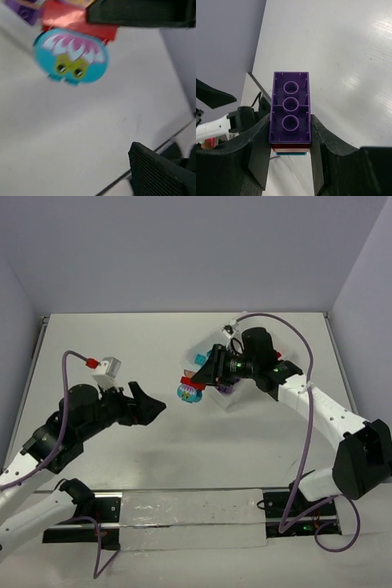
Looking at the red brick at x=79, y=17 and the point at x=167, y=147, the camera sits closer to the red brick at x=79, y=17.
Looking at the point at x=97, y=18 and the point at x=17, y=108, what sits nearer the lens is the point at x=97, y=18.
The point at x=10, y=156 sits 0.39 m from the camera.
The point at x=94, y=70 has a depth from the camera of 0.23 m.
